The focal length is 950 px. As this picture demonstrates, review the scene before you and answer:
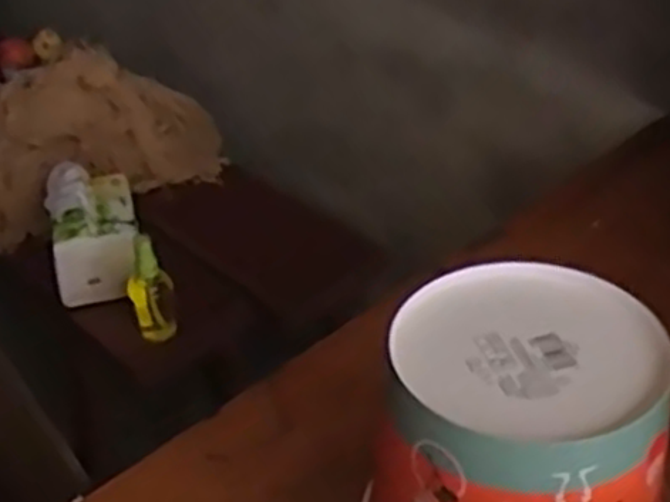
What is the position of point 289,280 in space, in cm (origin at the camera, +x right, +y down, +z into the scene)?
(-6.0, 4.0, 125.4)

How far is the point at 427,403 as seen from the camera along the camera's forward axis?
430mm

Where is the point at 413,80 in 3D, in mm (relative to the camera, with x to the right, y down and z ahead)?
(100, -219, 1249)

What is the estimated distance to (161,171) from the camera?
3.987 feet

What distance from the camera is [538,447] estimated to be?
403 millimetres

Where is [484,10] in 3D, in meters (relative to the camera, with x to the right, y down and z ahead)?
(0.179, -0.288, 1.174)

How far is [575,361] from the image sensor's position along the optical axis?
1.488ft

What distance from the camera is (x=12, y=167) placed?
1137mm

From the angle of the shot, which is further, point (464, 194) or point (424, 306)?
point (464, 194)

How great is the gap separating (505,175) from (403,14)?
0.247 meters

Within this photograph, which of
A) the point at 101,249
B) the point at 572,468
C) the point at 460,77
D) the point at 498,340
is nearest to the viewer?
the point at 572,468

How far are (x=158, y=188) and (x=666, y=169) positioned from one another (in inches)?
24.95

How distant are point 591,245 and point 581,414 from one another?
376 millimetres

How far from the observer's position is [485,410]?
42.7cm

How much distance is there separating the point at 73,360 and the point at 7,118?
31.1 centimetres

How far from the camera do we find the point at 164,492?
22.50 inches

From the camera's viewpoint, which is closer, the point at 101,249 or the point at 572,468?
the point at 572,468

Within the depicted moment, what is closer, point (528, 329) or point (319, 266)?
point (528, 329)

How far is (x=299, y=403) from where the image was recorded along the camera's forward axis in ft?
2.022

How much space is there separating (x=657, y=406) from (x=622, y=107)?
699mm

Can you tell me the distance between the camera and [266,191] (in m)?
1.274

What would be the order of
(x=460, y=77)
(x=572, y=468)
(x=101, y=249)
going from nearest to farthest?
(x=572, y=468)
(x=101, y=249)
(x=460, y=77)

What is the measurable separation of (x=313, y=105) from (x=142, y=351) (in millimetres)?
425
